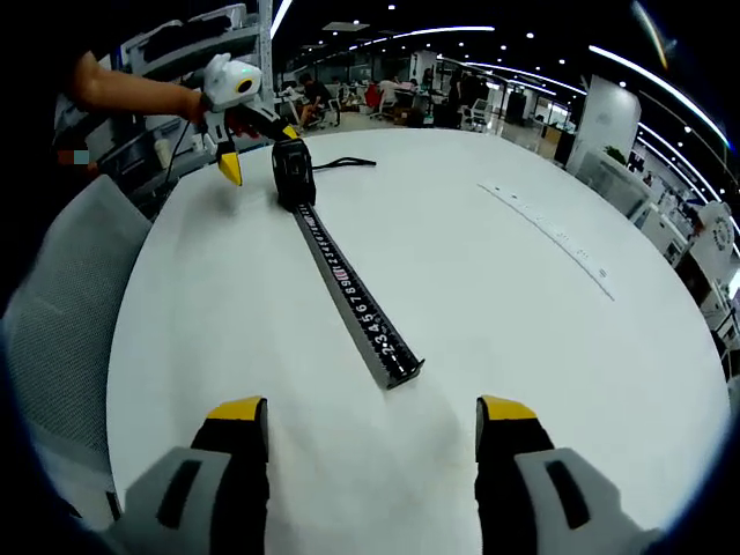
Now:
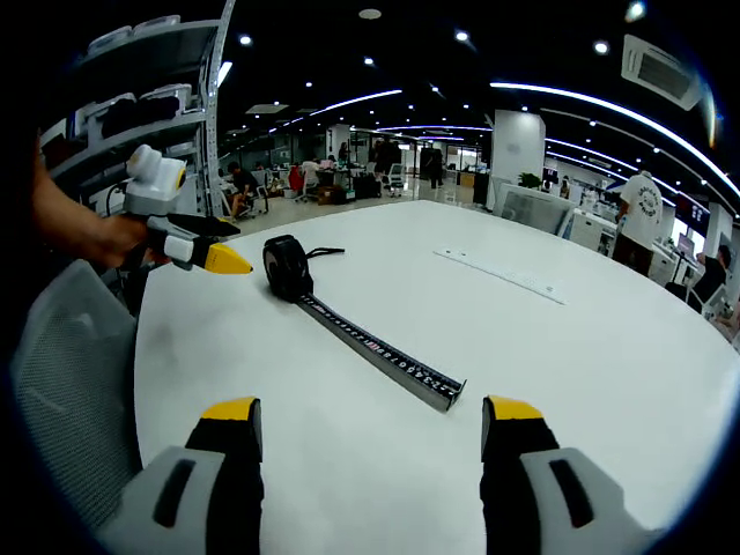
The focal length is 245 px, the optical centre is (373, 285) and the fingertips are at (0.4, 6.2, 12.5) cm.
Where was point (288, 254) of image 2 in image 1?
[288, 157]
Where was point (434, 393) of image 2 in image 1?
[377, 360]
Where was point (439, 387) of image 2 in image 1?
[389, 355]
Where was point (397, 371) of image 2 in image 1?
[351, 317]
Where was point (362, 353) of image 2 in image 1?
[327, 281]
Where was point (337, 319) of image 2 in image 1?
[321, 235]
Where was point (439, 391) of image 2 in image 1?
[386, 360]
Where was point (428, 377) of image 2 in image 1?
[383, 335]
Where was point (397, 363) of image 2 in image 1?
[355, 305]
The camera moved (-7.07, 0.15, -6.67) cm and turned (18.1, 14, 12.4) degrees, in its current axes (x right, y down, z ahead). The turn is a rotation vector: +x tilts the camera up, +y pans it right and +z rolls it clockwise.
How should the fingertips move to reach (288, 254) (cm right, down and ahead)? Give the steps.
In image 1: (288, 157)
Lens distortion: too large to triangulate
Depth ≈ 32.5 cm
Right of the camera ≈ -11.8 cm
Down from the camera ≈ -4.2 cm
From the fingertips = (right, down, depth) - fingertips = (-11.8, -4.2, 32.5) - (0.4, 6.2, 12.5) = (-12.2, -10.4, 20.0) cm
Between the fingers? no
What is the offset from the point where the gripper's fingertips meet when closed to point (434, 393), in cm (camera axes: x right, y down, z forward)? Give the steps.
In image 1: (377, 360)
Lens distortion: small
Corrected for the turn = (377, 360) rotated by (-18.1, -14, -12.4) degrees = (341, 464)
Shift in x = 341 - 434 = -93 px
Pixels from centre = 341 - 373 = -32 px
Depth = (focal length × move right - pixels from centre × move ahead) / shift = (245 × (-7.07) - (-32) × (-6.67)) / (-93) = (-1732.15 - 213.44) / (-93) = -1945.59 / (-93) = 20.9 cm
Right of the camera ≈ 5.7 cm
Down from the camera ≈ 10.2 cm
From the fingertips = (right, down, depth) - fingertips = (5.7, 10.2, 20.9) - (0.4, 6.2, 12.5) = (5.3, 4.0, 8.4) cm
Between the fingers? no
